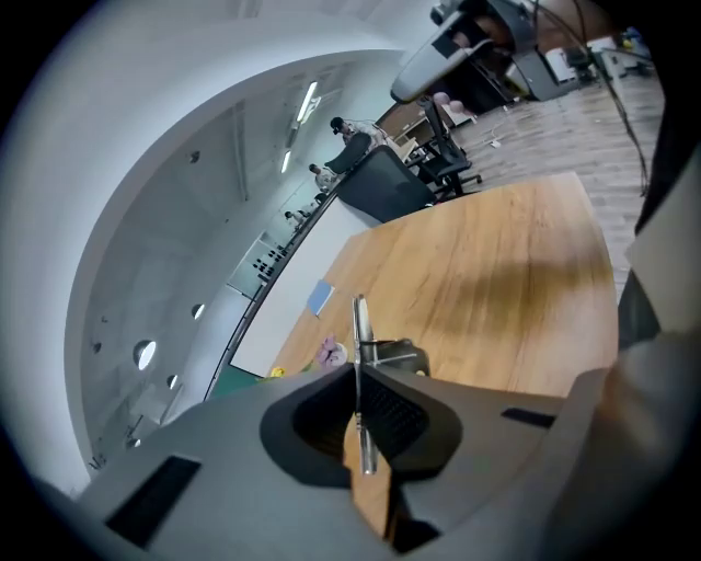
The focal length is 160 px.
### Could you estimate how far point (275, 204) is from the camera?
Roughly 4.830 m from the viewpoint.

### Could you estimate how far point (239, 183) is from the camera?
Roughly 3.851 m from the viewpoint.

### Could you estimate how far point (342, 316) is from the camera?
Roughly 0.549 m from the viewpoint.

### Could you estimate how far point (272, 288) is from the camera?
Roughly 0.783 m from the viewpoint.

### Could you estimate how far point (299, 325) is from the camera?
Roughly 0.779 m from the viewpoint.

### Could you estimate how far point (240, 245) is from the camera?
Roughly 4.542 m from the viewpoint.

